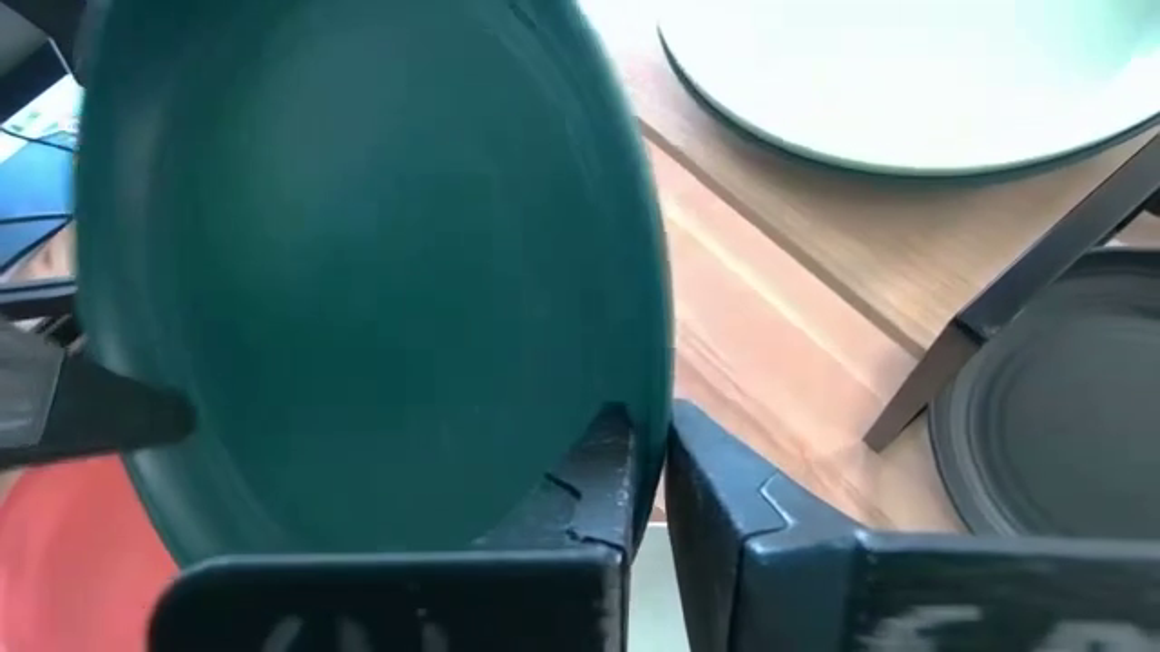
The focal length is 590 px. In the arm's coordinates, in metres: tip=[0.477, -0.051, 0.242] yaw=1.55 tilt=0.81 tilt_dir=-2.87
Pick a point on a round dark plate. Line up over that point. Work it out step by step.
Round dark plate: pixel (1044, 415)
Spot straight below the gripper: (737, 530)
Error right in the picture ~ 0.162 m
Error up in the picture ~ 0.053 m
Picture right, in the arm's axes = (cos(yaw), sin(yaw)) = (cos(1.55), sin(1.55)) = (0.021, 1.000)
Picture up, in the arm's axes = (-sin(yaw), cos(yaw)) = (-1.000, 0.021)
Move = error right * picture right + error up * picture up = 0.162 * (0.021, 1.000) + 0.053 * (-1.000, 0.021) = (-0.050, 0.163) m
Target = tip + move = (0.477, -0.051) + (-0.050, 0.163) = (0.427, 0.112) m
Length of the move = sqrt((-0.050)**2 + 0.163**2) = 0.170 m
Lined up before the move (within 0.02 m)? 0.170 >= 0.02, so no
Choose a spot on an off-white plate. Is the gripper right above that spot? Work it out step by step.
Off-white plate: pixel (912, 87)
Spot straight below the gripper: (737, 530)
Error right in the picture ~ 0.089 m
Error up in the picture ~ 0.146 m
Picture right, in the arm's axes = (cos(yaw), sin(yaw)) = (cos(1.55), sin(1.55)) = (0.021, 1.000)
Picture up, in the arm's axes = (-sin(yaw), cos(yaw)) = (-1.000, 0.021)
Move = error right * picture right + error up * picture up = 0.089 * (0.021, 1.000) + 0.146 * (-1.000, 0.021) = (-0.144, 0.092) m
Target = tip + move = (0.477, -0.051) + (-0.144, 0.092) = (0.333, 0.041) m
Length of the move = sqrt((-0.144)**2 + 0.092**2) = 0.171 m
Lined up (within 0.02 m)? 0.171 >= 0.02, so no
